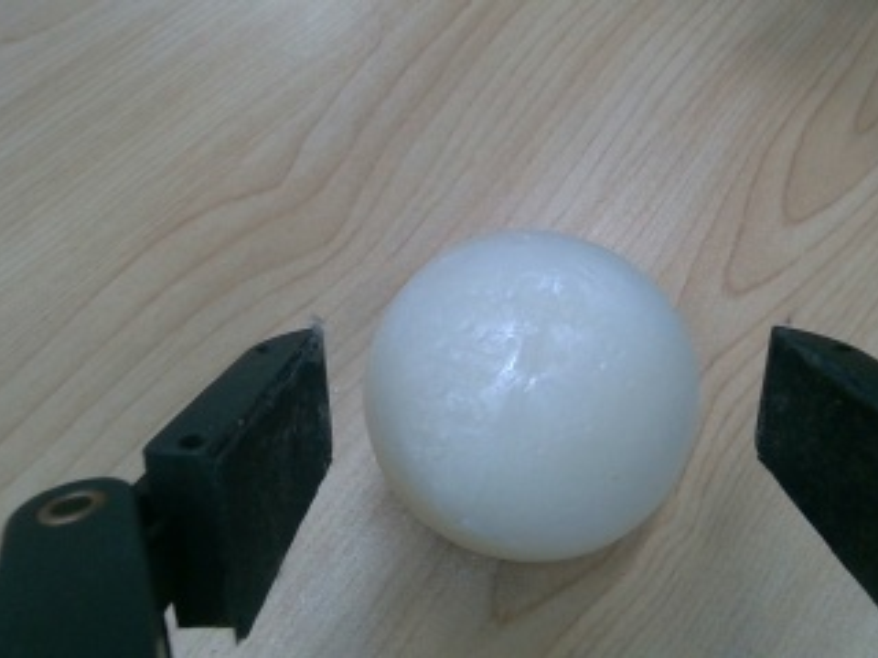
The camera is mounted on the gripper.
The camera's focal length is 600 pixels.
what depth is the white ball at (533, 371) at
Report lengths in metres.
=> 0.108 m
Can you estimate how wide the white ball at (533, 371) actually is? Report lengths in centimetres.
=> 6.2 cm
